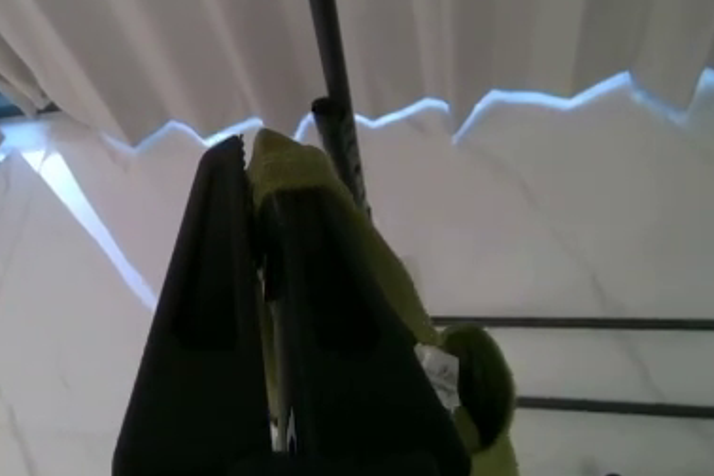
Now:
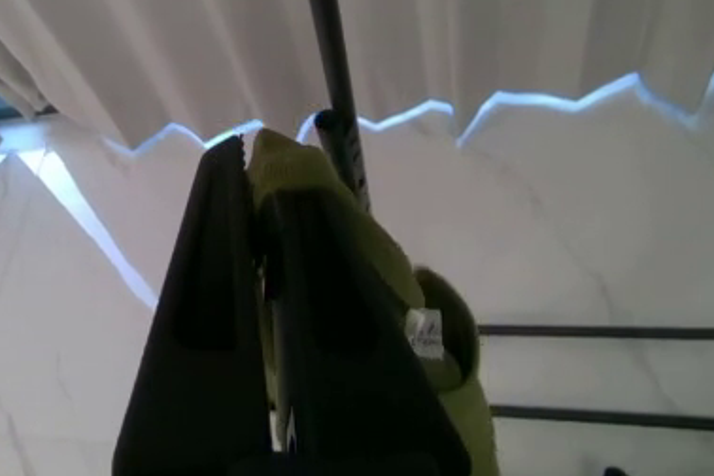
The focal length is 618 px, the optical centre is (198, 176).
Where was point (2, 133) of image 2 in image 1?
[5, 130]
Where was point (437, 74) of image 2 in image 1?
[432, 73]
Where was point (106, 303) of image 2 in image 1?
[107, 297]
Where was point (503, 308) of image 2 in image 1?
[496, 300]
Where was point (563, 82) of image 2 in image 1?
[556, 80]
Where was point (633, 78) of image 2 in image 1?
[625, 77]
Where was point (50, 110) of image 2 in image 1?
[51, 108]
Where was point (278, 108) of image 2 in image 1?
[277, 106]
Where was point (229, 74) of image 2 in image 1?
[229, 72]
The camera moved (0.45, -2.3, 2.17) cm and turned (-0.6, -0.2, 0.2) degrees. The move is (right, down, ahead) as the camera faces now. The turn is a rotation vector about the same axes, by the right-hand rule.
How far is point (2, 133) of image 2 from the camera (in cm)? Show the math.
Same point in image 1: (5, 130)
Lens distortion: small
Corrected for the turn = (5, 130) rotated by (0.6, 0.2, -0.2) degrees = (7, 124)
Disparity in y = 124 − 133 = -9 px, too small to triangulate
Depth by eye ≈ 184.3 cm
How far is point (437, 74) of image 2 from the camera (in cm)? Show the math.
Same point in image 1: (432, 73)
Lens distortion: small
Corrected for the turn = (432, 73) rotated by (0.6, 0.2, -0.2) degrees = (435, 65)
Disparity in y = 65 − 74 = -9 px, too small to triangulate
Depth by eye ≈ 129.4 cm
